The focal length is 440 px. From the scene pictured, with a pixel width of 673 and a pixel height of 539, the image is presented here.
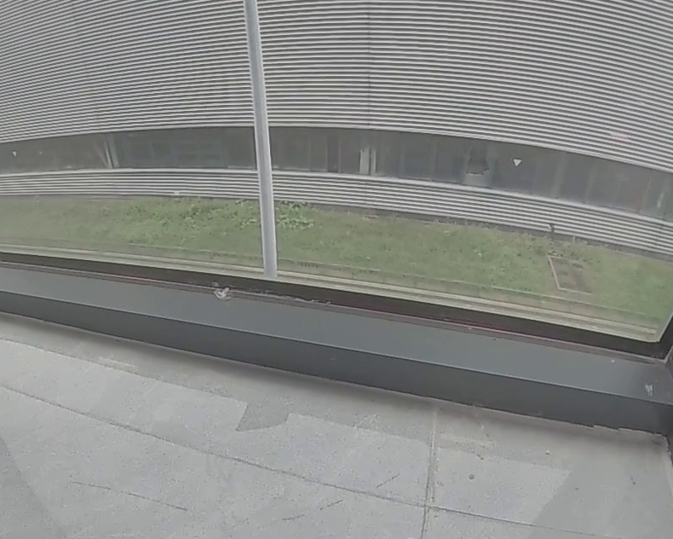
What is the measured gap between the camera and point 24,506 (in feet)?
0.97

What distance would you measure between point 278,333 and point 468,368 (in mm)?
195

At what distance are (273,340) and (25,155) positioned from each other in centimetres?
41.6

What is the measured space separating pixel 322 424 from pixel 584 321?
309 mm

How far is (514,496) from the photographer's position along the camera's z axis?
1.218 ft

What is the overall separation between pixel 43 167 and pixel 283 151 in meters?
0.33

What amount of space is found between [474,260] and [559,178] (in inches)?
4.59

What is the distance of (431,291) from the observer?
50.3cm

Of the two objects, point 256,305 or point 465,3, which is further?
point 256,305

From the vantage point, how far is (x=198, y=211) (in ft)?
1.64

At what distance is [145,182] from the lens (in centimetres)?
49.0

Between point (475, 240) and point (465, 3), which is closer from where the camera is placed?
point (465, 3)

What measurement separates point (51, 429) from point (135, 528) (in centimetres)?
16.0

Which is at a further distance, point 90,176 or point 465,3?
point 90,176

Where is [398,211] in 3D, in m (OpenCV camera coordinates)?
(0.063, -0.059, 0.466)

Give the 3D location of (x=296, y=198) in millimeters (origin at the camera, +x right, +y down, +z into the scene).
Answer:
(-41, -75, 476)

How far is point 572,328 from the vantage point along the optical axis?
19.22 inches

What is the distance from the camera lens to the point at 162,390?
1.440 feet

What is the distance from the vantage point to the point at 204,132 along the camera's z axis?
45.1cm

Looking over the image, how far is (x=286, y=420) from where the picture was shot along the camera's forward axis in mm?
424

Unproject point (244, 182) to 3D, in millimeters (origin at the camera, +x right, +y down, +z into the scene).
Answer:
(-97, -96, 475)
